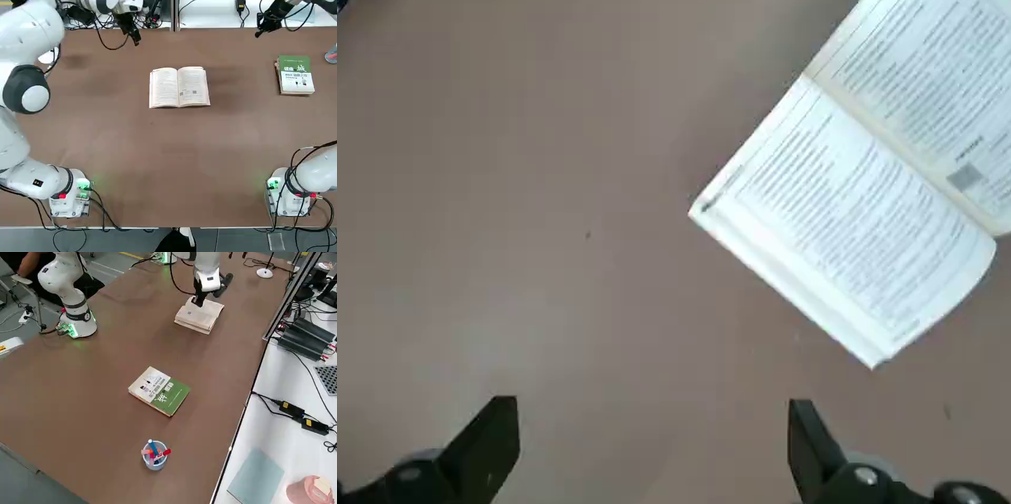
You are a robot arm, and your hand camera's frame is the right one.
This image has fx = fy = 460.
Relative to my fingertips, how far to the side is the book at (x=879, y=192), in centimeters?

17.7 centimeters to the right

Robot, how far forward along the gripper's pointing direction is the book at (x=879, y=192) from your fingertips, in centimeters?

about 25.8 centimeters

